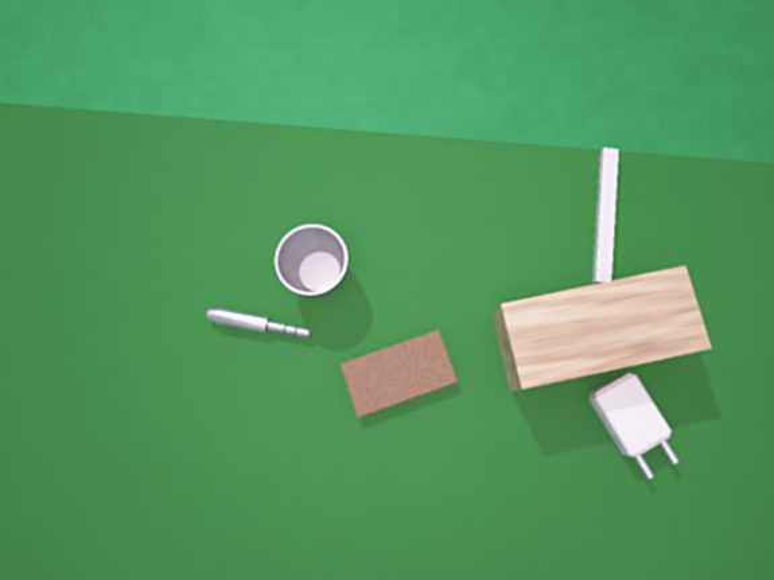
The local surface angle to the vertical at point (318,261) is 90 deg.
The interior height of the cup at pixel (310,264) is 34 mm.
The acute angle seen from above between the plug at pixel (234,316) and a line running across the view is 11 deg.
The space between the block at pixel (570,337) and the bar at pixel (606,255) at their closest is 4 mm.
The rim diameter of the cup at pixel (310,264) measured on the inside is 44 mm.
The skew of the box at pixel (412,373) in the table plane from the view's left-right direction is 19 deg.
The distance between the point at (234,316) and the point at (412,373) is 127 mm.
